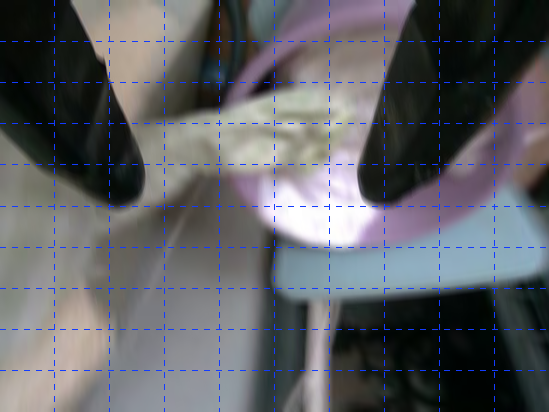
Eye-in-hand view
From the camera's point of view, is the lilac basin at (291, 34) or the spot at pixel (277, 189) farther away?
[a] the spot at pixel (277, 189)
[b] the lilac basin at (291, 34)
a
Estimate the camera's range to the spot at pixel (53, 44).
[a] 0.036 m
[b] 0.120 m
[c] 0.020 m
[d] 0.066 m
d
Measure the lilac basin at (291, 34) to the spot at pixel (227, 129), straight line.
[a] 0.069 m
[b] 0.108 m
b
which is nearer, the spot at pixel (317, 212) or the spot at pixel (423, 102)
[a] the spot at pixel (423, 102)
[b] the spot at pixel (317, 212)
a
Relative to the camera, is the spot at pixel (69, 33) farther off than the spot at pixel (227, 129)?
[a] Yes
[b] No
b
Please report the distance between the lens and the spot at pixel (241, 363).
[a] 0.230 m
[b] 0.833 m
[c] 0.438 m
b
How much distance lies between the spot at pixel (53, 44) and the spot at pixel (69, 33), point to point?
0.006 m
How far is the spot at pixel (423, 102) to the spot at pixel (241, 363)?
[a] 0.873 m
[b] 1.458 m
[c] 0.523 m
a
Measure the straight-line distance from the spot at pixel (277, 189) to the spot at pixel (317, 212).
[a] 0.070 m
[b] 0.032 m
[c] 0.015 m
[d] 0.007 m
a
